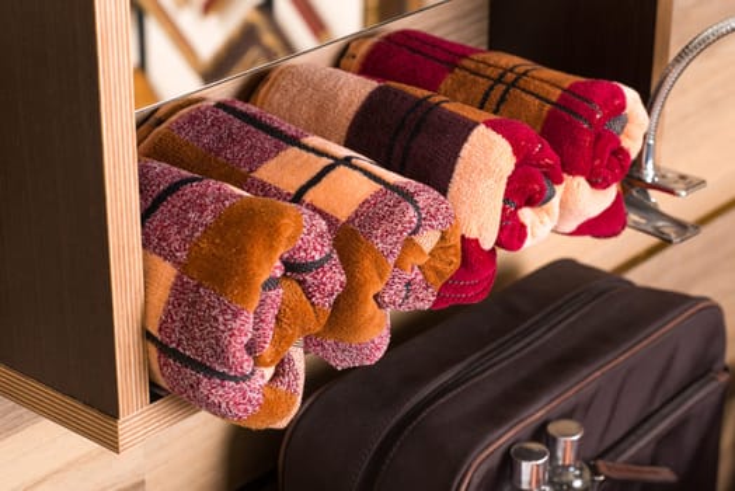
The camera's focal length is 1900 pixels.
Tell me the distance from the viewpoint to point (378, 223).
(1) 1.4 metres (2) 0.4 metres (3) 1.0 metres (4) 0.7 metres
1
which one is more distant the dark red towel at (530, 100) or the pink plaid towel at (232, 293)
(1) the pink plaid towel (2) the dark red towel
2
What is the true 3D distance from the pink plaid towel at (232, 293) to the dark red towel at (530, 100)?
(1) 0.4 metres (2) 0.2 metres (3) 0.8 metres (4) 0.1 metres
1
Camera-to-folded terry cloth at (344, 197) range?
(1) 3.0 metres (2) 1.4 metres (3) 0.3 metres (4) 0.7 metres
2
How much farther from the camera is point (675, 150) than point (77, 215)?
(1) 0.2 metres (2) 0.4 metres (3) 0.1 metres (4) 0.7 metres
4
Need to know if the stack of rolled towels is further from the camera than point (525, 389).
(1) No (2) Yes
1
